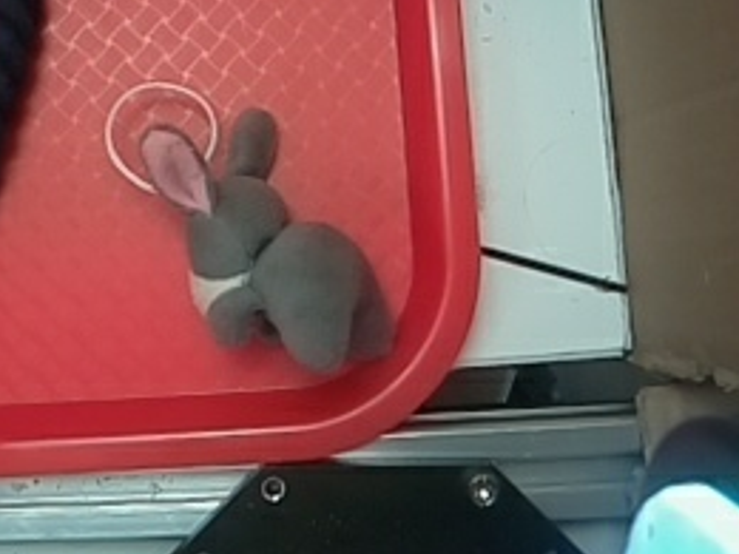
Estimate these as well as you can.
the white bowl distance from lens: No white bowl in this image
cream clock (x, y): Not in this picture
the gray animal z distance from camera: 25.0 cm
